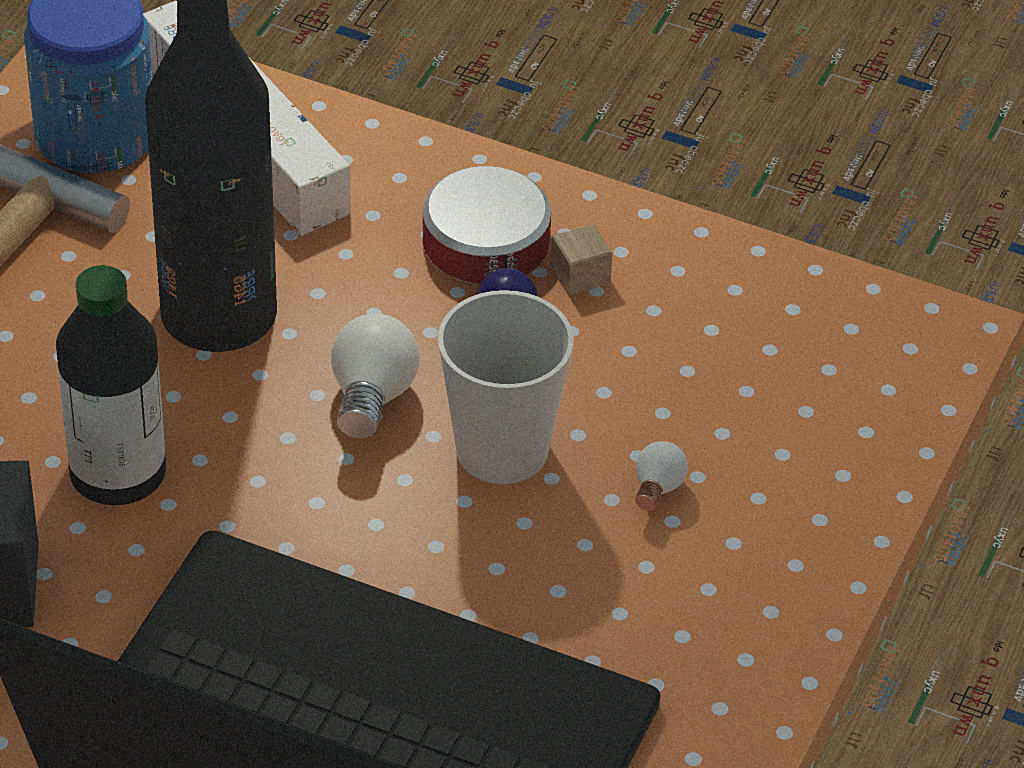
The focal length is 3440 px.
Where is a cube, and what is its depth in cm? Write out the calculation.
Pixel: (581, 259)
Edge pixels: (573, 230), (590, 288)
Size in pixels = sqrt((590 - 573)^2 + (288 - 230)^2) = 60 px
True size: about 3.9 cm
Depth = focal length * true size / size in pixels = 3440 * 3.9 / 60 = 223.6 cm
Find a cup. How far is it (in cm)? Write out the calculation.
Pixel: (504, 381)
Edge pixels: (498, 291), (528, 477)
Size in pixels = sqrt((528 - 498)^2 + (477 - 291)^2) = 188 px
True size: about 11.9 cm
Depth = focal length * true size / size in pixels = 3440 * 11.9 / 188 = 217.7 cm
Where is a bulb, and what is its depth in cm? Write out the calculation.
Pixel: (659, 472)
Edge pixels: (638, 475), (685, 476)
Size in pixels = sqrt((685 - 638)^2 + (476 - 475)^2) = 47 px
True size: about 2.9 cm
Depth = focal length * true size / size in pixels = 3440 * 2.9 / 47 = 212.3 cm
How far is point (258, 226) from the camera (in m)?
2.158
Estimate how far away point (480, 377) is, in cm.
215.7
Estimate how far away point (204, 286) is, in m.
2.177
